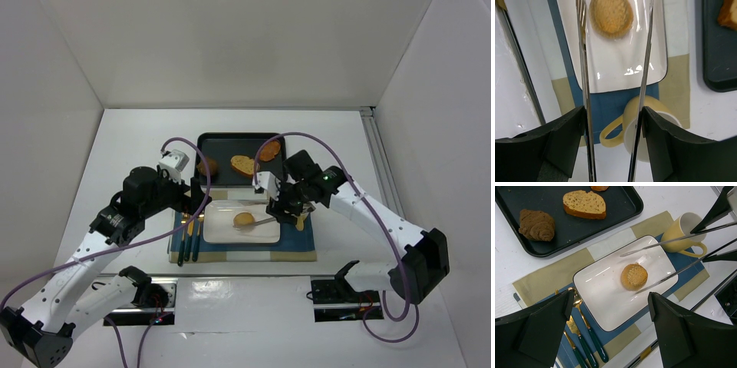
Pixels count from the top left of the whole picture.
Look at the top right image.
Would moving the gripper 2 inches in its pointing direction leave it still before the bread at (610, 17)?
yes
